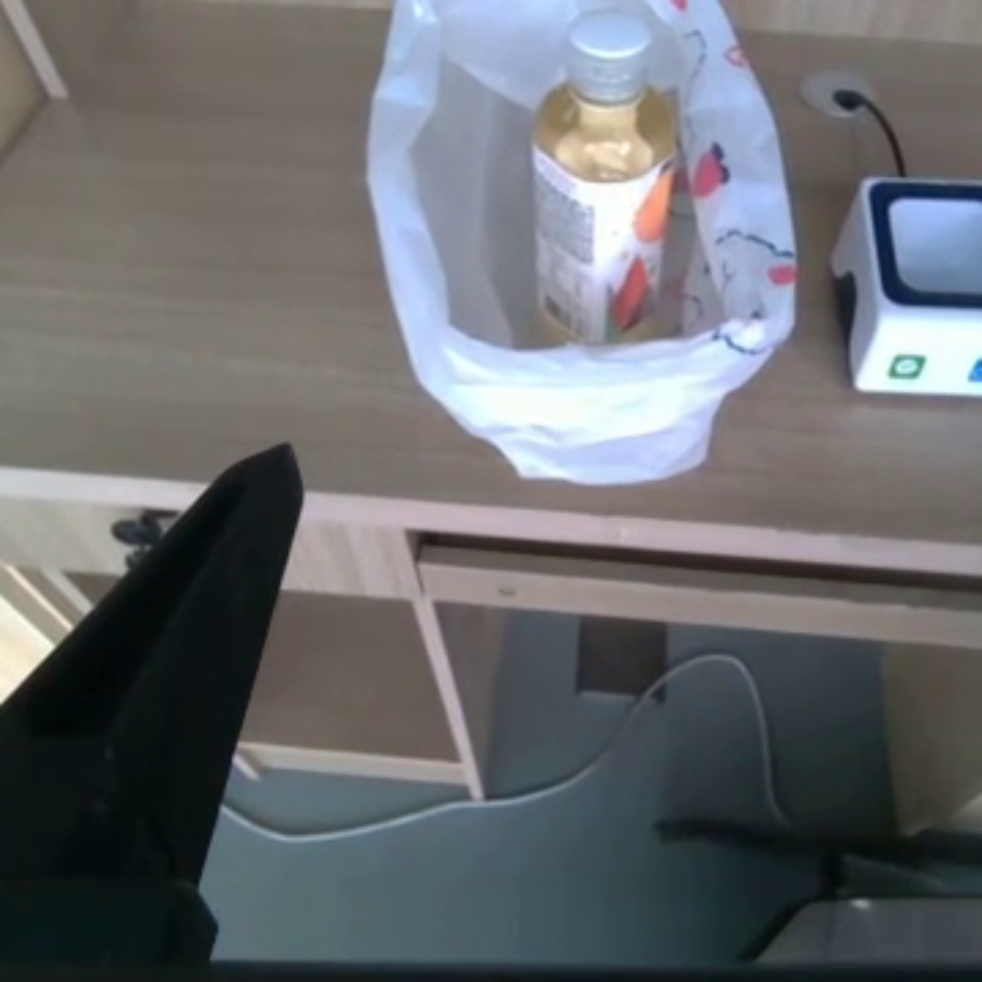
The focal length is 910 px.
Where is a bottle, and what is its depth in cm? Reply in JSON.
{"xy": [606, 121], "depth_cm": 39.6}
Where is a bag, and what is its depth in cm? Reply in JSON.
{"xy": [596, 413], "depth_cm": 40.4}
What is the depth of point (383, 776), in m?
1.04
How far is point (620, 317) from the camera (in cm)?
48.0
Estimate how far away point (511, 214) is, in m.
0.54
